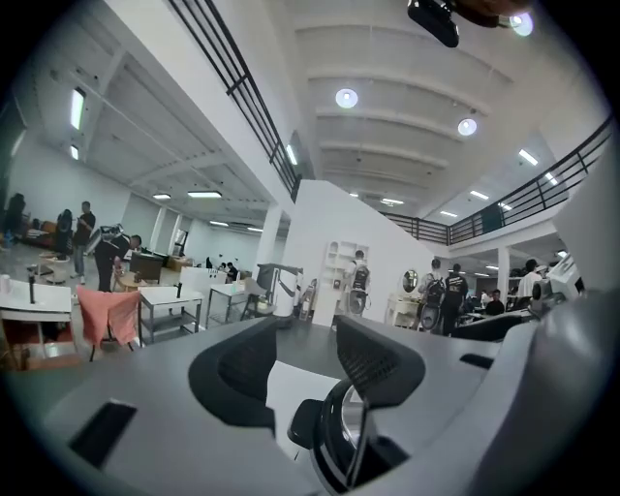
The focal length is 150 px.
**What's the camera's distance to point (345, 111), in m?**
4.3 m

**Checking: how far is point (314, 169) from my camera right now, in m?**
6.2 m

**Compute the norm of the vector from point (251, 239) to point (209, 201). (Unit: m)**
2.7 m

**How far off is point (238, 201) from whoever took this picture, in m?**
4.2 m

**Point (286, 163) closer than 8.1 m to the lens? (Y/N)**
Y

